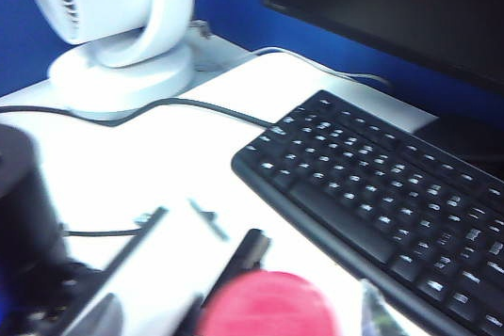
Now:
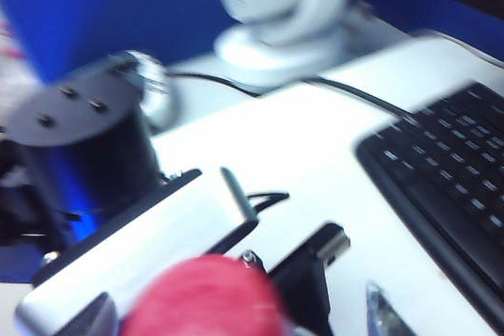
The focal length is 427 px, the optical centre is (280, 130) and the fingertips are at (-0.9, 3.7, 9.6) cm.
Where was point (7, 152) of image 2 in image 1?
out of view
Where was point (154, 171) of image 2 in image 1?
[59, 230]
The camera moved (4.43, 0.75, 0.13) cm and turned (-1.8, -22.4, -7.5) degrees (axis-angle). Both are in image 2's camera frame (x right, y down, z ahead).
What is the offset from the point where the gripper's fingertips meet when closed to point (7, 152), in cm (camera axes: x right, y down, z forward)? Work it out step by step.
Same point in image 1: out of view, so can't triangulate
Depth by eye ~ 25.2 cm
Right of the camera = (x - centre x) * depth / focal length = (7 - 280) * 25.2 / 427 = -16.1 cm
Down from the camera = (y - centre y) * depth / focal length = (152 - 130) * 25.2 / 427 = 1.3 cm
From the fingertips = (right, down, depth) - fingertips = (-16.1, 1.3, 25.2) - (-0.9, 3.7, 9.6) = (-15.2, -2.4, 15.6) cm
Would closing now pinch that exact spot? no
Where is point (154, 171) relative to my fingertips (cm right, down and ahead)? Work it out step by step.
Same point in image 1: (59, 230)
Lens distortion: small
With the camera's turn undone = (59, 230) rotated by (1.8, 22.4, 7.5) degrees = (235, 189)
Disparity in x = 235 - 154 = 81 px
Pixels from centre = 235 - 280 = -45 px
Depth = (focal length * move right - pixels from centre * move ahead) / disparity = (427 * 4.43 - (-45) * 0.13) / 81 = (1891.61 - (-5.85)) / 81 = 1897.46 / 81 = 23.4 cm
Right of the camera = (x - centre x) * depth / focal length = (154 - 280) * 23.4 / 427 = -6.9 cm
Down from the camera = (y - centre y) * depth / focal length = (171 - 130) * 23.4 / 427 = 2.2 cm
From the fingertips = (right, down, depth) - fingertips = (-6.9, 2.2, 23.4) - (-0.9, 3.7, 9.6) = (-6.0, -1.5, 13.8) cm
Would closing now pinch that exact spot? no
